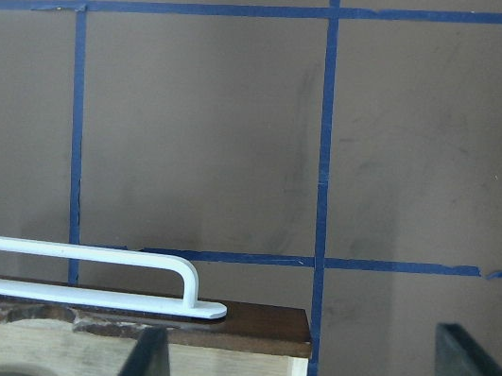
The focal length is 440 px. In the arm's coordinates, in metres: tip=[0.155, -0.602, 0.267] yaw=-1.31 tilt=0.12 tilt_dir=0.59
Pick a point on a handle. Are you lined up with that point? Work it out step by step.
Handle: at (189, 306)
Spot straight below the gripper: (291, 235)
Offset right in the picture: about -0.068 m
Offset up in the picture: about -0.024 m
Picture right, in the arm's axes = (cos(yaw), sin(yaw)) = (cos(-1.31), sin(-1.31)) = (0.258, -0.966)
Picture up, in the arm's axes = (-sin(yaw), cos(yaw)) = (0.966, 0.258)
Move = offset right * picture right + offset up * picture up = -0.068 * (0.258, -0.966) + (-0.024) * (0.966, 0.258) = (-0.041, 0.059) m
Target = tip + move = (0.155, -0.602) + (-0.041, 0.059) = (0.114, -0.543) m
Distance to move = sqrt((-0.041)^2 + 0.059^2) = 0.072 m
Lined up (within 0.02 m)? 0.072 >= 0.02, so no
